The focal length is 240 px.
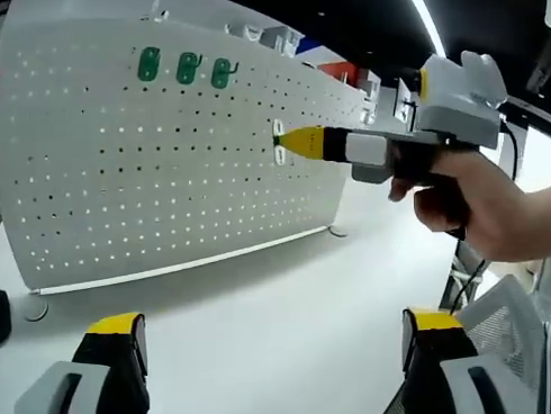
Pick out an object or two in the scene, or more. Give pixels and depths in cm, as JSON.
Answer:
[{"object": "white pegboard", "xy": [136, 186], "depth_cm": 27.9}, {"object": "white table", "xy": [247, 318], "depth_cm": 31.2}]

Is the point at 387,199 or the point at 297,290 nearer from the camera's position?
the point at 297,290

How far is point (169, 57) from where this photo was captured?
234 mm

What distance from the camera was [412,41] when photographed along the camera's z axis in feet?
8.676

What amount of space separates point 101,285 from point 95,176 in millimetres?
174

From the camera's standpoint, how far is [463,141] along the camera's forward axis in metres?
0.120

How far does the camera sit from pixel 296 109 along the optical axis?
407 mm

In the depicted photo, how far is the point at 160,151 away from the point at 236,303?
0.244 meters

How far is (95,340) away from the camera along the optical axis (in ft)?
0.206

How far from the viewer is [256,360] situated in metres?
0.247

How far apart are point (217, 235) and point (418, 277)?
459 mm

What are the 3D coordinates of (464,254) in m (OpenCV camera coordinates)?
(1.071, 0.274, 1.011)

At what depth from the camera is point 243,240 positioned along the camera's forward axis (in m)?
0.452

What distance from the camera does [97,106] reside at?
202 millimetres

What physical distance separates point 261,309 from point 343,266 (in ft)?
0.740

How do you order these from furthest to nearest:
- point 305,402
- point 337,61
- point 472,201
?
point 337,61 > point 305,402 > point 472,201

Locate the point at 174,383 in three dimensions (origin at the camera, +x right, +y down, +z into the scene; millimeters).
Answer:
(-109, 194, 191)
